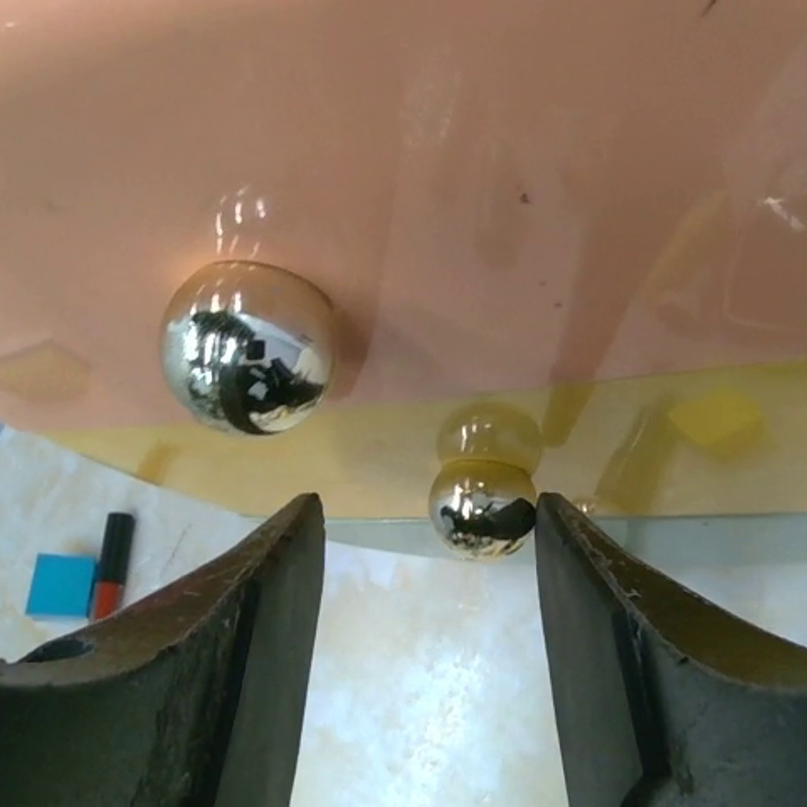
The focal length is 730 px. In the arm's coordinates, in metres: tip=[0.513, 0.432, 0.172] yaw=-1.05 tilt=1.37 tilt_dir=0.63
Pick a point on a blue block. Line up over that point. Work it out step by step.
Blue block: at (59, 592)
Spot straight below the gripper: (430, 508)
Offset right in the picture ≈ -0.284 m
Offset up in the picture ≈ 0.037 m, ignoring height (the point only appears below the landing spot because of the viewpoint)
Picture right, in the arm's axes = (cos(yaw), sin(yaw)) = (cos(-1.05), sin(-1.05)) = (0.498, -0.867)
Picture up, in the arm's axes = (-sin(yaw), cos(yaw)) = (0.867, 0.498)
Move = offset right × picture right + offset up × picture up = -0.284 × (0.498, -0.867) + 0.037 × (0.867, 0.498) = (-0.109, 0.265) m
Target = tip + move = (0.513, 0.432) + (-0.109, 0.265) = (0.404, 0.697) m
Distance to move = √((-0.109)² + 0.265²) = 0.287 m
Lined up before moving (within 0.02 m)? 0.287 ≥ 0.02, so no
